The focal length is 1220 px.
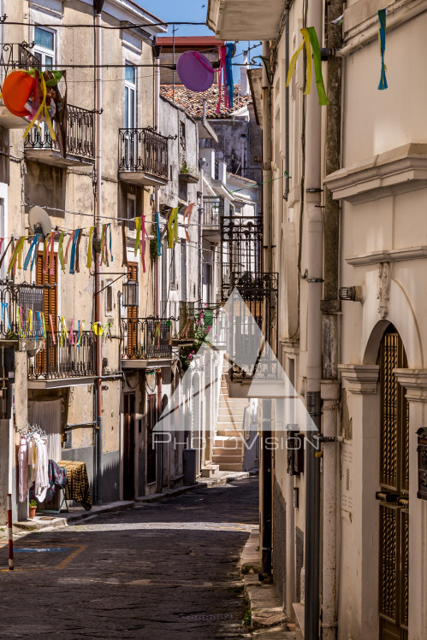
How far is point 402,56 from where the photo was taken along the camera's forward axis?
309 inches

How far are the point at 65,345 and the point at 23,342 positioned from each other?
15.3ft

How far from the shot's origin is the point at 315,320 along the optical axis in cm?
939

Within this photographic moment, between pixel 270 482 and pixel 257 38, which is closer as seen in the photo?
pixel 257 38

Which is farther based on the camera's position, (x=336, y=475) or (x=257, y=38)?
(x=257, y=38)

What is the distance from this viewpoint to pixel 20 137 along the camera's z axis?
2488 cm

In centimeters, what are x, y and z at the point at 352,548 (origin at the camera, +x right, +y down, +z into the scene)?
(101, 165, 879)

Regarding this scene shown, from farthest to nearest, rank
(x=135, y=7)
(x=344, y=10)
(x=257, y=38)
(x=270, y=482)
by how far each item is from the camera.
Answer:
(x=135, y=7)
(x=270, y=482)
(x=257, y=38)
(x=344, y=10)

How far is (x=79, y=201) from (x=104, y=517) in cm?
737

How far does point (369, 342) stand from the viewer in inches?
337

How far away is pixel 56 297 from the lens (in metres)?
27.2

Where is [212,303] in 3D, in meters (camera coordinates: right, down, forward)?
(-0.03, -0.54, 41.22)

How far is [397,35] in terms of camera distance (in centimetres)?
796

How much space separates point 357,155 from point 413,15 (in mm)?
1534

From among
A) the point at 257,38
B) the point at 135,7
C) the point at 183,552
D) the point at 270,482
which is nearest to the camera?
the point at 257,38

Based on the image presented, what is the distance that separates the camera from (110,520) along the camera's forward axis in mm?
27299

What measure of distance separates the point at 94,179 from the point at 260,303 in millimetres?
11871

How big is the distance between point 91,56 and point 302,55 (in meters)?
18.7

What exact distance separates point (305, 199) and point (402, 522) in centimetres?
280

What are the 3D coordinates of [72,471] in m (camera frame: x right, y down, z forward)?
(-3.15, 3.38, 27.31)

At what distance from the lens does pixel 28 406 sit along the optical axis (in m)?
26.1

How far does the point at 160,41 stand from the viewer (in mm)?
33916

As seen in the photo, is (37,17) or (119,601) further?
(37,17)
